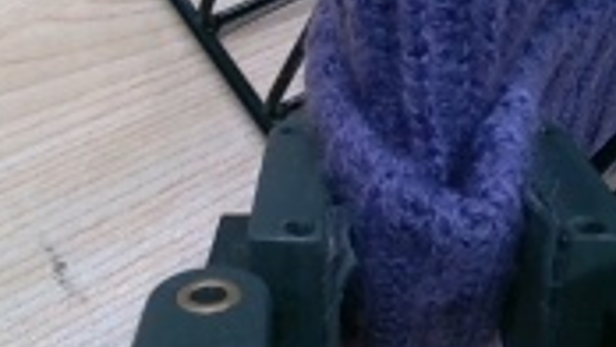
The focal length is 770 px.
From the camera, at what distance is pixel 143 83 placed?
0.192 meters

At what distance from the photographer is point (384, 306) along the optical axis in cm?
8.3

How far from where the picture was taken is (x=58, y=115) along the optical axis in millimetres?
188

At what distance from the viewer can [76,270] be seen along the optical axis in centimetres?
17.1

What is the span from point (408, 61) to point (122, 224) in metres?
0.118

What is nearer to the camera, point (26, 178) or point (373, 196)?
point (373, 196)

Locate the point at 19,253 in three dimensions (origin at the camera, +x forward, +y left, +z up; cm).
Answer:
(17.2, 6.3, -1.7)

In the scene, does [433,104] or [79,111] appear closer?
[433,104]

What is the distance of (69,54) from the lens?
19.6cm

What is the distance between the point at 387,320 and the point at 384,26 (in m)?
0.033

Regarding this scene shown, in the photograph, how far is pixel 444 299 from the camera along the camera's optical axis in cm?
8.0

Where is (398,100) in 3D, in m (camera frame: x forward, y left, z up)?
(0.074, -0.009, 0.007)

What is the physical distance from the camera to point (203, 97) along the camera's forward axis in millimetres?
191

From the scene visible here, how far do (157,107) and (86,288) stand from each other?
0.154ft

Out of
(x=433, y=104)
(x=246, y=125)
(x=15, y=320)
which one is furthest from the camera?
(x=246, y=125)

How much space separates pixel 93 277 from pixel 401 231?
11.2cm

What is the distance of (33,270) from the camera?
0.170 m

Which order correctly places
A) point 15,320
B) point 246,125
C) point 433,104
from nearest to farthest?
1. point 433,104
2. point 15,320
3. point 246,125

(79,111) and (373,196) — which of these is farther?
(79,111)

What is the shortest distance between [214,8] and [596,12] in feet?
0.427

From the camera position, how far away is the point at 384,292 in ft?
0.267

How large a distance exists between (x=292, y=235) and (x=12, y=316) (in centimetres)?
11.3

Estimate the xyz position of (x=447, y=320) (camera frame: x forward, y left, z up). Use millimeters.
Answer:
(84, -15, -16)
